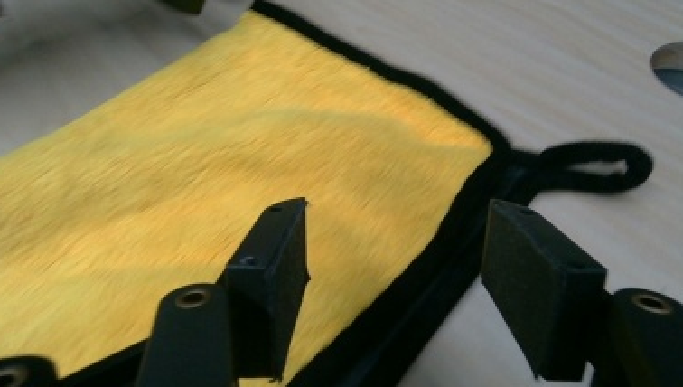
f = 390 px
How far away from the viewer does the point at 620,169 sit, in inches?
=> 6.7in from the camera.
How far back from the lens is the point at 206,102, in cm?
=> Roughly 21.9cm from the viewpoint.
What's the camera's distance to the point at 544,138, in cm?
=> I'd estimate 18.4cm.
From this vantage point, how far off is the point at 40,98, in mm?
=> I'd estimate 233mm.
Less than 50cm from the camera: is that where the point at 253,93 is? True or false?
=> True
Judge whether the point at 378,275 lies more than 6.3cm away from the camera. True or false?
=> True
